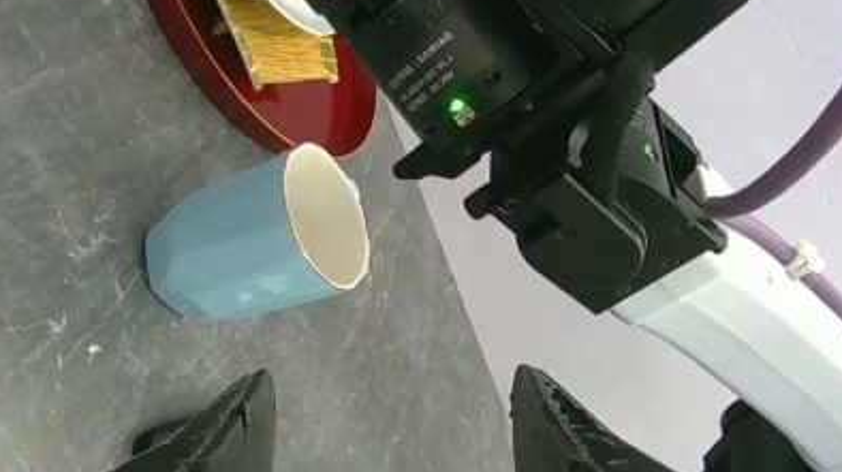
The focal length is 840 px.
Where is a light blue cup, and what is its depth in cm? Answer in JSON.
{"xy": [272, 240], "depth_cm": 42.6}
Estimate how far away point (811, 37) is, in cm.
75.9
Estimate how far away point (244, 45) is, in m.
0.581
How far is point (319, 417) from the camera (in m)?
0.597
